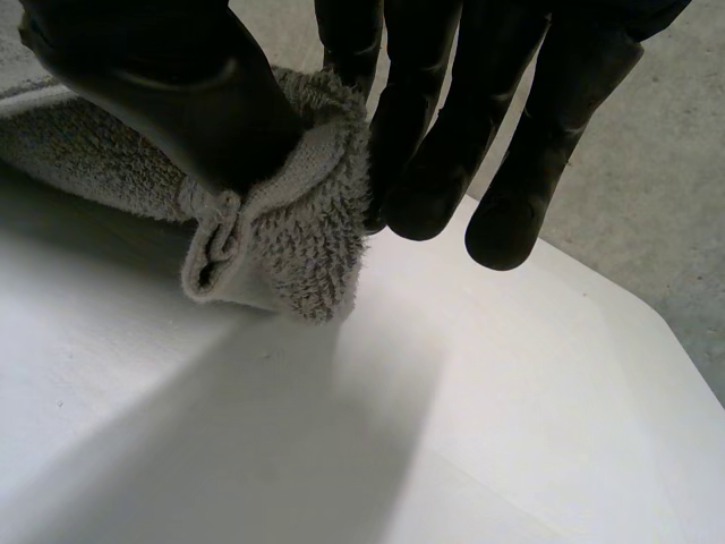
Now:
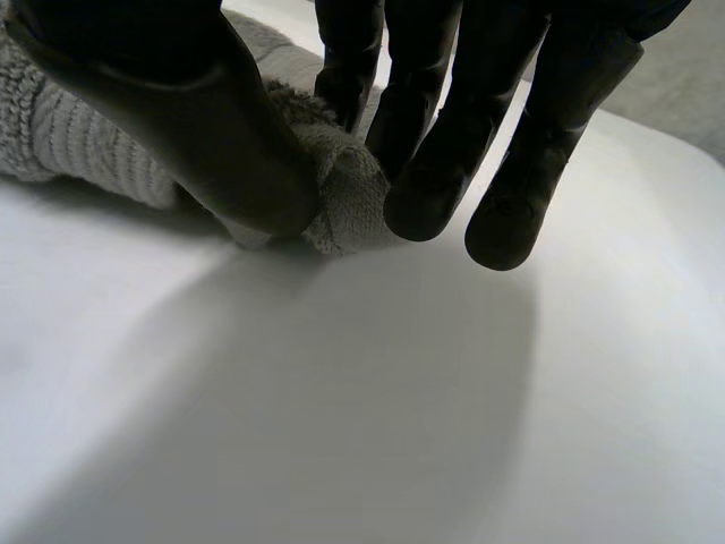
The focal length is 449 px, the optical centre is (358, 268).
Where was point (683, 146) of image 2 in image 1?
[642, 308]
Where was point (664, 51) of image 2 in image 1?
[632, 228]
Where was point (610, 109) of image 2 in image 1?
[586, 263]
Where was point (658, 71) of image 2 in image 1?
[627, 242]
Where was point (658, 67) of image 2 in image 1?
[627, 239]
